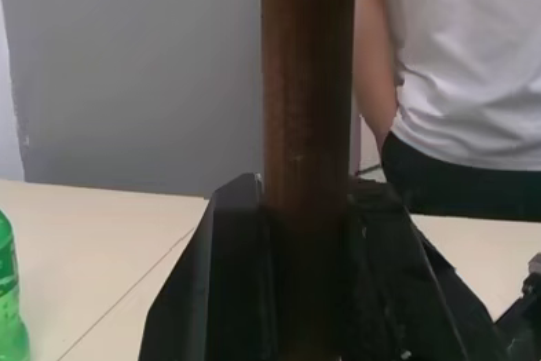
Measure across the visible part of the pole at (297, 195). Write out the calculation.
Physical size ~ 1.2 cm
Edge pixels: (265, 194), (345, 197)
Apparent size = sqrt((345 - 265)**2 + (197 - 194)**2) = 80 px
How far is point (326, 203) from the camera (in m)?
0.077
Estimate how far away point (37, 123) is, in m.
0.864
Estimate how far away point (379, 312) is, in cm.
6.3
